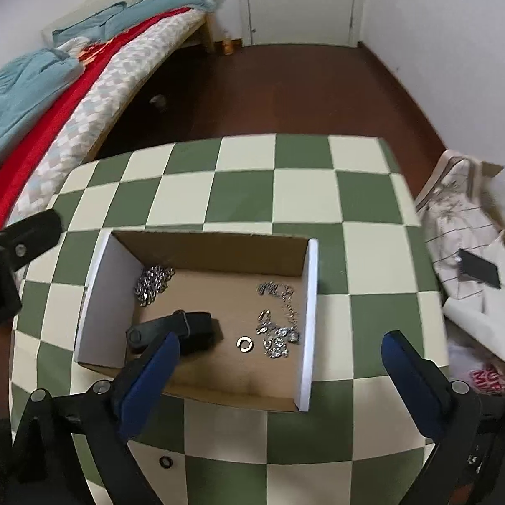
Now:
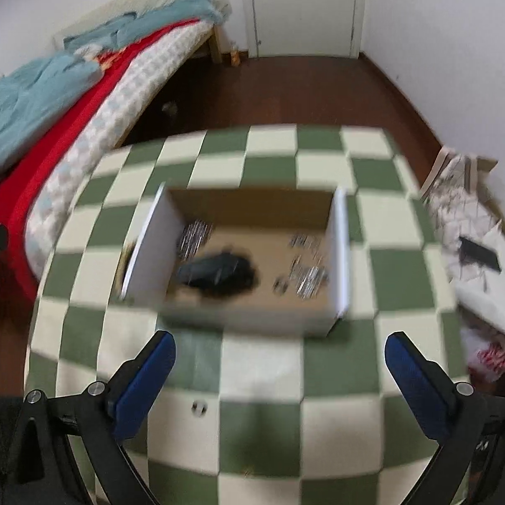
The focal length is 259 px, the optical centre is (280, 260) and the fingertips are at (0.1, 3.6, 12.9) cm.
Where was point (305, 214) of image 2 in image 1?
[277, 260]
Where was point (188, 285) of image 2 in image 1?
[139, 351]
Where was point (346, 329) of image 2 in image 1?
[317, 395]
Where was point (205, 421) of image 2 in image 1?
[172, 474]
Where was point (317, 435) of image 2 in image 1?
[284, 492]
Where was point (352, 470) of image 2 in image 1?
out of view
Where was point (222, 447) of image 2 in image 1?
[191, 498]
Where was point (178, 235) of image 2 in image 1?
[134, 280]
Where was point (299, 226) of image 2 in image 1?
[270, 272]
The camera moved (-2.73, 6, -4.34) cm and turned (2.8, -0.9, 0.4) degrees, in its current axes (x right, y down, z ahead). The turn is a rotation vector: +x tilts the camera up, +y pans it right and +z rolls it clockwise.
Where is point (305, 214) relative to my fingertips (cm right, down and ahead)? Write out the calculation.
Match in image 1: (277, 260)
Lens distortion: small
Corrected for the turn = (277, 260) rotated by (-2.8, 0.9, -0.4) degrees = (281, 273)
Parallax in y = 273 − 214 = 59 px
Pixels from centre = 273 − 260 = 13 px
Depth = (focal length × move down − pixels from centre × move ahead) / parallax = (259 × 6 − 13 × (-4.34)) / 59 = (1554 − (-56.42)) / 59 = 1610.42 / 59 = 27.3 cm
Right of the camera ≈ 2.7 cm
Down from the camera ≈ -5.0 cm
Offset = (right, down, depth) − fingertips = (2.7, -5.0, 27.3) − (0.1, 3.6, 12.9) = (2.6, -8.6, 14.4) cm
Between the fingers? no
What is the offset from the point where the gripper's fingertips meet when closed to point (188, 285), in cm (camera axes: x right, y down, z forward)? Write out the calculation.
Match in image 1: (139, 351)
Lens distortion: too large to triangulate
Depth by eye ≈ 22.0 cm
Right of the camera ≈ -8.2 cm
Down from the camera ≈ 2.2 cm
Offset = (right, down, depth) − fingertips = (-8.2, 2.2, 22.0) − (0.1, 3.6, 12.9) = (-8.3, -1.4, 9.1) cm
Between the fingers? no
